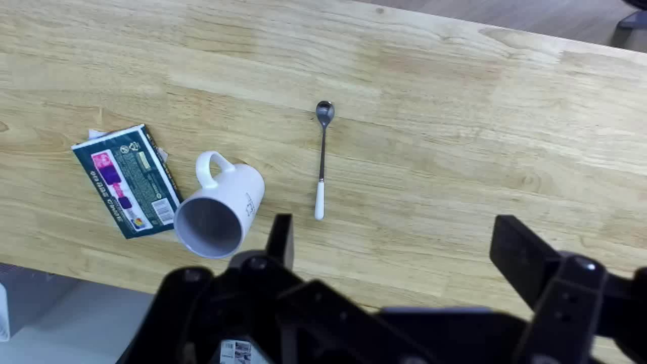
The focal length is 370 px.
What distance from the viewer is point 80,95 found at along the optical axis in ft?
1.711

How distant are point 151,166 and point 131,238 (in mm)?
165

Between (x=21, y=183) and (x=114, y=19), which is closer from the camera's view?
(x=114, y=19)

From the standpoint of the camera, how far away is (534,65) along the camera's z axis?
0.442 m

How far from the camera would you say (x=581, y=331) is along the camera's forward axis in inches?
3.15

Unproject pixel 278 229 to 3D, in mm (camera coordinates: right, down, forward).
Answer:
(-18, 17, 140)

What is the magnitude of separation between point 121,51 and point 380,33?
1.112 ft

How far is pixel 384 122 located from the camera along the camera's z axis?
489 mm

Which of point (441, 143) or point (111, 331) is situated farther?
point (111, 331)

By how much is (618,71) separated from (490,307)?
0.371 meters

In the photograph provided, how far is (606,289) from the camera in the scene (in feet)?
0.363

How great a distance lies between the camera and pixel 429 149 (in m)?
0.496

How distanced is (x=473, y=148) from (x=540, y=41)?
0.469 ft

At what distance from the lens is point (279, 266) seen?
0.114 m

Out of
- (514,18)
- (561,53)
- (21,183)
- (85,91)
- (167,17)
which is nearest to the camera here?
(561,53)

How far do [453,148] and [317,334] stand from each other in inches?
17.73

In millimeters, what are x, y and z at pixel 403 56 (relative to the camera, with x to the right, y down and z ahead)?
(95, -156, 454)

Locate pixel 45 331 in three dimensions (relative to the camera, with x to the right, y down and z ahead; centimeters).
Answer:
(-88.8, 46.8, 117.8)

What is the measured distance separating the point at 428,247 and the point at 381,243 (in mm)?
71

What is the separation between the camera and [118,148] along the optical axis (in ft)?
1.700

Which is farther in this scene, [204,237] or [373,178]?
[373,178]

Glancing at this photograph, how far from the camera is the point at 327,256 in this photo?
585 mm

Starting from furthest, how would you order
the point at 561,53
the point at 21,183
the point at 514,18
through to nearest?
1. the point at 514,18
2. the point at 21,183
3. the point at 561,53
